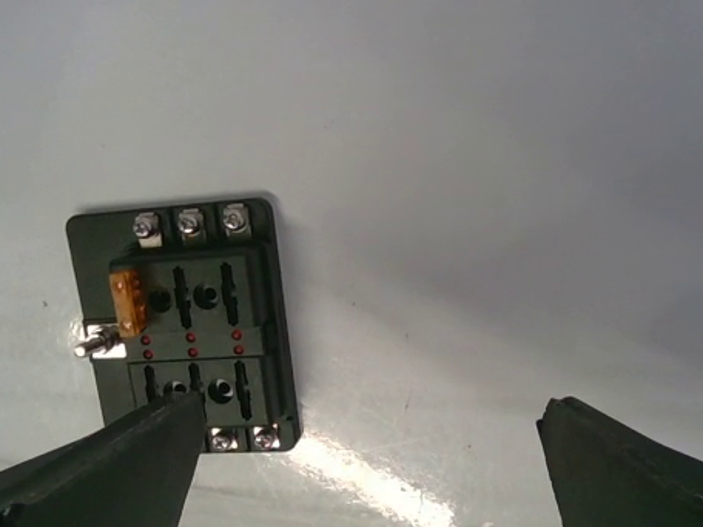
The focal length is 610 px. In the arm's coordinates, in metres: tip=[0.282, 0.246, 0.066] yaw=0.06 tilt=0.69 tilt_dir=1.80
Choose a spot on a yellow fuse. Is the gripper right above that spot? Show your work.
Yellow fuse: at (127, 288)
Going straight down, the gripper lands at: (390, 358)
Offset right in the picture ≈ -0.075 m
Offset up in the picture ≈ 0.026 m
Picture right, in the arm's axes = (cos(yaw), sin(yaw)) = (cos(0.06), sin(0.06)) = (0.998, 0.060)
Picture up, in the arm's axes = (-sin(yaw), cos(yaw)) = (-0.060, 0.998)
Move = offset right × picture right + offset up × picture up = -0.075 × (0.998, 0.060) + 0.026 × (-0.060, 0.998) = (-0.076, 0.021) m
Target = tip + move = (0.282, 0.246) + (-0.076, 0.021) = (0.206, 0.267) m
Distance to move = √((-0.076)² + 0.021²) = 0.079 m
Lined up (within 0.02 m)? 0.079 ≥ 0.02, so no
